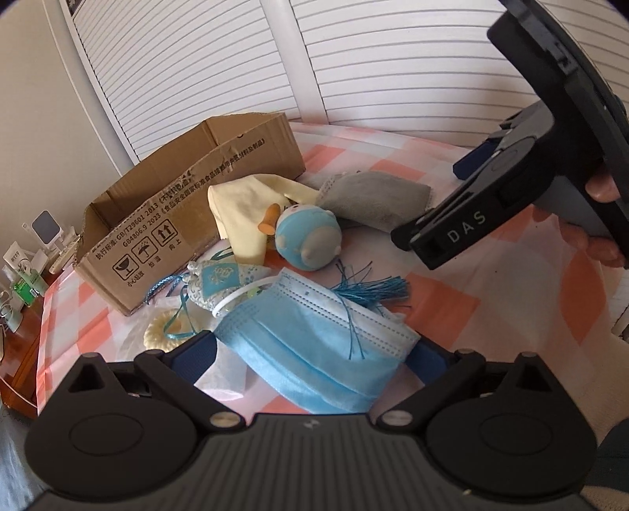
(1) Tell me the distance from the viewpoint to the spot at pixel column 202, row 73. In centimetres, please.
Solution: 52.9cm
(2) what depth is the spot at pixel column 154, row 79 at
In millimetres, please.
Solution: 582mm
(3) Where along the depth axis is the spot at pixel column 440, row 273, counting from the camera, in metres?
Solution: 0.177m
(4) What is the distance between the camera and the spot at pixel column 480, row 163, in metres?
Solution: 0.215m
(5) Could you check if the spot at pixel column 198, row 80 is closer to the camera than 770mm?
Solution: Yes
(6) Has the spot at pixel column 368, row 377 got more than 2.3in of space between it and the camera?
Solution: Yes
